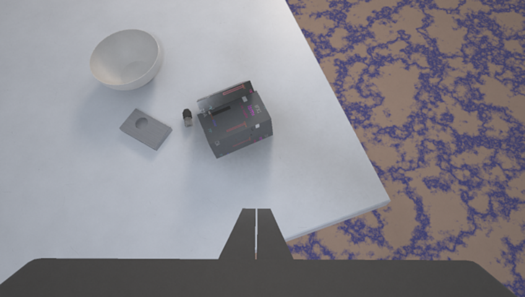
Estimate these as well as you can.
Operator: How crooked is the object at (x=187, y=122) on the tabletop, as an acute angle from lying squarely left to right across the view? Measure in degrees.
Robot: 77 degrees.
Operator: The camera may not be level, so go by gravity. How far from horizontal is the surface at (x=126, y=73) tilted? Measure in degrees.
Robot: 0 degrees.
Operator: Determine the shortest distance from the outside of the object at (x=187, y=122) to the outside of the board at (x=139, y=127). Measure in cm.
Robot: 2.3 centimeters.
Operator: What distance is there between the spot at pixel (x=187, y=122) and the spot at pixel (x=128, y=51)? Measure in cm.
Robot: 20.3 centimeters.
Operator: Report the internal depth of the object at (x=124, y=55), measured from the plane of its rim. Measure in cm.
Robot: 4.8 centimeters.
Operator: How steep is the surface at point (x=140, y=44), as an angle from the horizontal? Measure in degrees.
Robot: 54 degrees.
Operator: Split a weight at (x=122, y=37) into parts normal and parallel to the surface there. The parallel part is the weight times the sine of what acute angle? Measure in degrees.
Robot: 75 degrees.
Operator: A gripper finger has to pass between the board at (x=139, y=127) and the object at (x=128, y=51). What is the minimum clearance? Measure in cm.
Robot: 3.3 centimeters.
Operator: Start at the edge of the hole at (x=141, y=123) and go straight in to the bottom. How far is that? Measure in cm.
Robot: 0.6 centimeters.
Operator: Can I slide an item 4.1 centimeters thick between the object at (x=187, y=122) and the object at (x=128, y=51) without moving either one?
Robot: Yes.
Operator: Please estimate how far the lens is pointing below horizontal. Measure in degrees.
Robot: 65 degrees.
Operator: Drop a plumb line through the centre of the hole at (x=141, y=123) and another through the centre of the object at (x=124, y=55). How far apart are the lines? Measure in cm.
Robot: 11.6 centimeters.
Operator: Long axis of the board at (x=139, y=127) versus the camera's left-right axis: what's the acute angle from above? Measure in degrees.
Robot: 31 degrees.
